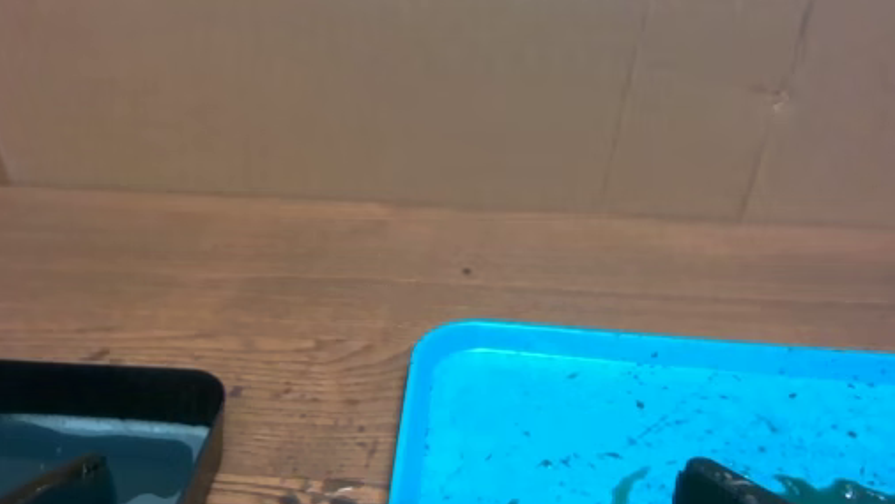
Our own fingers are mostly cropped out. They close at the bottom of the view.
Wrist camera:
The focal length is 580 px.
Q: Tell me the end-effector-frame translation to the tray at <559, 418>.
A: 9.8 cm to the right; 14.8 cm down; 19.6 cm forward
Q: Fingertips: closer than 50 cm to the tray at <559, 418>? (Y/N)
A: Y
